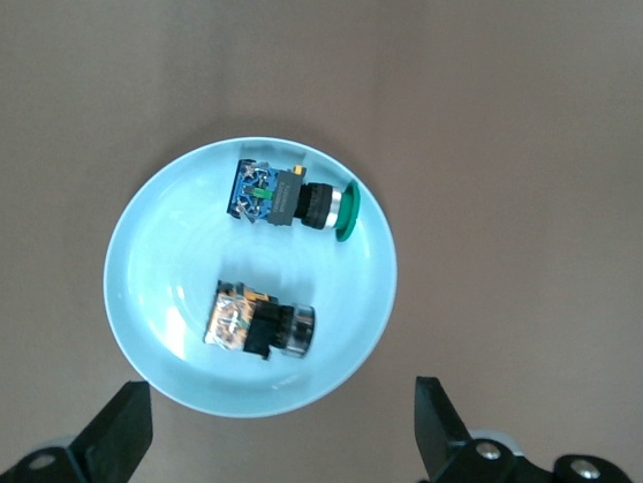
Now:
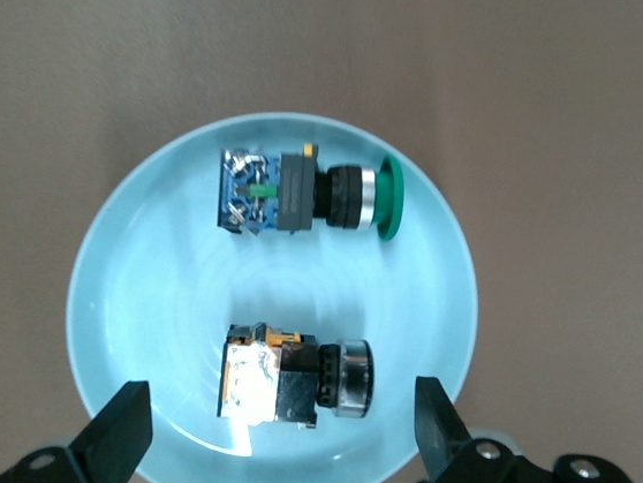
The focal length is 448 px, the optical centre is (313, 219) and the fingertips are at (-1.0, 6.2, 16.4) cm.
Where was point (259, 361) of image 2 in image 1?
[238, 309]
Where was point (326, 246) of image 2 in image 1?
[297, 236]
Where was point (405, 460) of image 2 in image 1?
[322, 392]
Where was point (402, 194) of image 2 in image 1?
[358, 211]
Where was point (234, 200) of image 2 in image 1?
[241, 196]
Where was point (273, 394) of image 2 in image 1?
[244, 333]
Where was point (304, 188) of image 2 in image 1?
[291, 197]
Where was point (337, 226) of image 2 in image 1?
[308, 225]
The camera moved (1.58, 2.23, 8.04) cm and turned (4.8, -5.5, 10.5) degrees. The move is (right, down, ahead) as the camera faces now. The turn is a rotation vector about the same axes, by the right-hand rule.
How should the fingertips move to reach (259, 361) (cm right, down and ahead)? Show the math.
In image 1: (238, 309)
Lens distortion: small
Without the rotation = (238, 309) rotated by (-4.8, 5.5, -10.5) degrees = (302, 356)
Disparity in x = 302 - 259 = 43 px
Pixels from centre = 302 - 313 = -11 px
Depth = (focal length * move right - pixels from centre * move ahead) / disparity = (448 * 1.58 - (-11) * 8.04) / 43 = (707.84 - (-88.44)) / 43 = 796.28 / 43 = 18.5 cm
Right of the camera = (x - centre x) * depth / focal length = (259 - 313) * 18.5 / 448 = -2.2 cm
Down from the camera = (y - centre y) * depth / focal length = (361 - 219) * 18.5 / 448 = 5.9 cm
Offset = (right, down, depth) - fingertips = (-2.2, 5.9, 18.5) - (-1.0, 6.2, 16.4) = (-1.2, -0.3, 2.1) cm
Would closing now pinch that exact spot? no
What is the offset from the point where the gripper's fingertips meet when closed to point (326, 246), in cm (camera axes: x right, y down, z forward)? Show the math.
In image 1: (297, 236)
Lens distortion: small
Without the rotation = (297, 236) rotated by (-4.8, 5.5, -10.5) degrees = (347, 272)
Disparity in y = 272 - 246 = 26 px
Pixels from centre = 272 - 219 = 53 px
Depth = (focal length * move down - pixels from centre * move ahead) / disparity = (448 * 2.23 - 53 * 8.04) / 26 = (999.04 - 426.12) / 26 = 572.92 / 26 = 22.0 cm
Right of the camera = (x - centre x) * depth / focal length = (326 - 313) * 22.0 / 448 = 0.6 cm
Down from the camera = (y - centre y) * depth / focal length = (246 - 219) * 22.0 / 448 = 1.3 cm
Offset = (right, down, depth) - fingertips = (0.6, 1.3, 22.0) - (-1.0, 6.2, 16.4) = (1.6, -4.9, 5.6) cm
Would closing now pinch that exact spot? no
